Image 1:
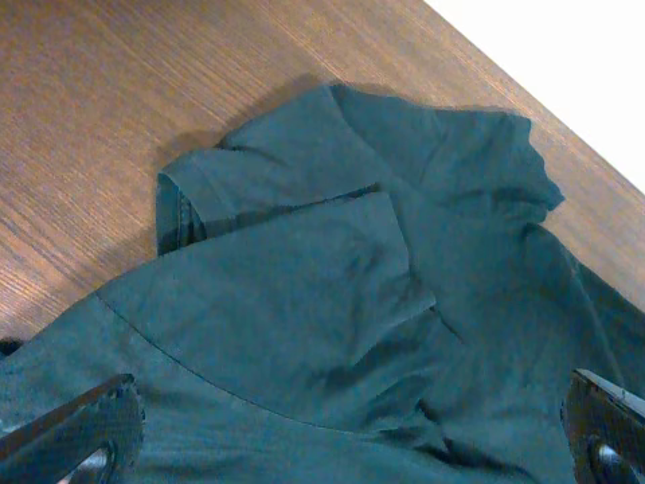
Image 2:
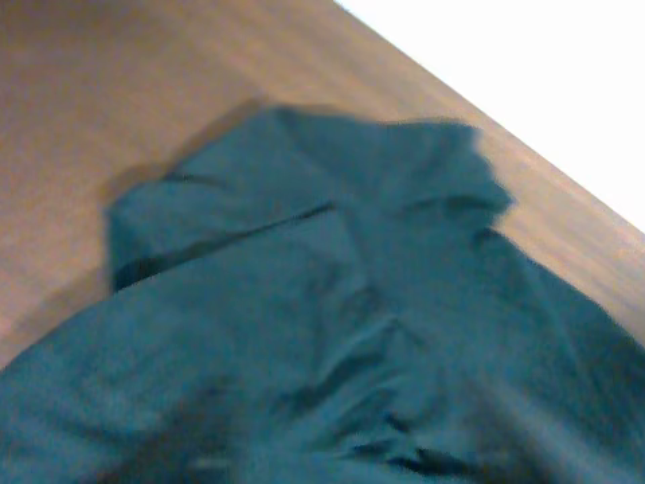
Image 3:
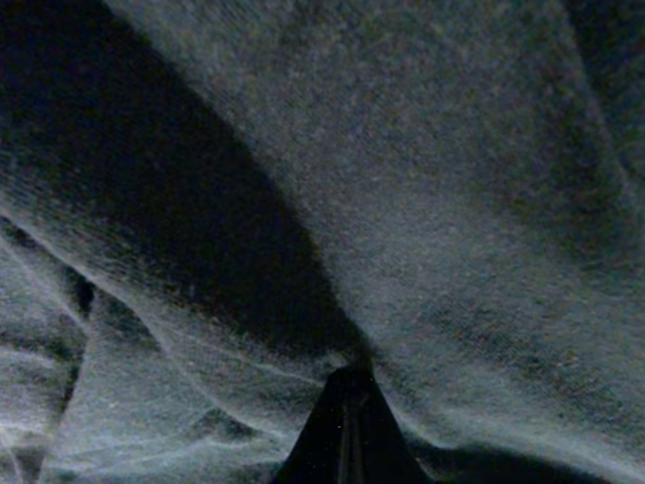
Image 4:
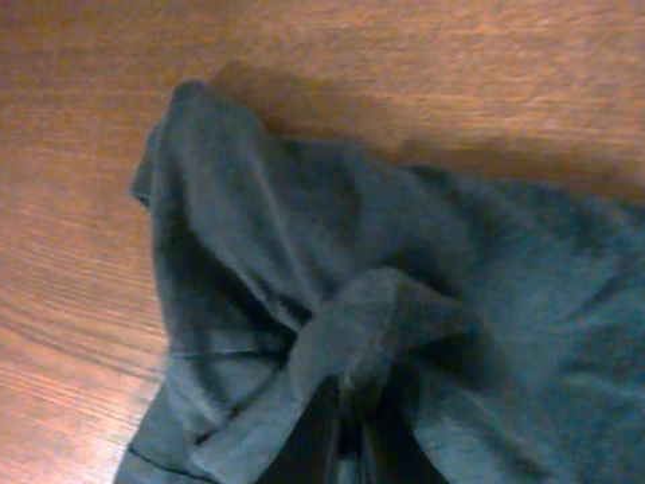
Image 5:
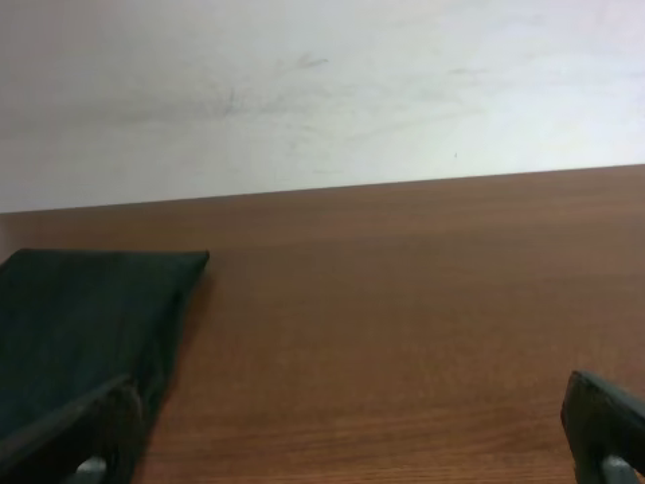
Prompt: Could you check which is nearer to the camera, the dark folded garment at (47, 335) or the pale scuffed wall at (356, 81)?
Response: the dark folded garment

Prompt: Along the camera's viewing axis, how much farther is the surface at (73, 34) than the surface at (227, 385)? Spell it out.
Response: two hundred twenty-two millimetres

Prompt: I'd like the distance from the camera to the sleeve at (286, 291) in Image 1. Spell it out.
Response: three hundred thirty-five millimetres

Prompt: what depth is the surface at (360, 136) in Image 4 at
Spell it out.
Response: one hundred fifty millimetres

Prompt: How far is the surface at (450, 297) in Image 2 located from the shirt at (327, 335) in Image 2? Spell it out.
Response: one hundred twenty-nine millimetres

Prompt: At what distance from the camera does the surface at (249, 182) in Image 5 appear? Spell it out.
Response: six hundred thirty-six millimetres

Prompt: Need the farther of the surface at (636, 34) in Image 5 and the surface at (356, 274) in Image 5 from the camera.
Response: the surface at (636, 34) in Image 5

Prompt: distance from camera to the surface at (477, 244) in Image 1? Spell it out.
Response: three hundred ninety-six millimetres

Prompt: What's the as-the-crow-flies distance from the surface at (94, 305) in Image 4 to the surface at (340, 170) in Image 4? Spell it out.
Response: one hundred thirty-one millimetres

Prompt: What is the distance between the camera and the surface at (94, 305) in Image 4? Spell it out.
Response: one hundred ninety-seven millimetres

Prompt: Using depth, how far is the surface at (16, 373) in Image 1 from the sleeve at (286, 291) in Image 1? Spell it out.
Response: one hundred seventy-three millimetres

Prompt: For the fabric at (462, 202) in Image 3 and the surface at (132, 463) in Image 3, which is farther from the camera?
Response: the surface at (132, 463) in Image 3

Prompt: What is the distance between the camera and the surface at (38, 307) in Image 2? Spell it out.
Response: three hundred seven millimetres

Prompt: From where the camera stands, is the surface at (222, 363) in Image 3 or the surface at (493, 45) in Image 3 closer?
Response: the surface at (493, 45) in Image 3

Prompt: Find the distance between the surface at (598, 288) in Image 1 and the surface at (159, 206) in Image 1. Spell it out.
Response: four hundred fifteen millimetres

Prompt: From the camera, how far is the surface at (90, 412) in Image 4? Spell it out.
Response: one hundred ninety-seven millimetres

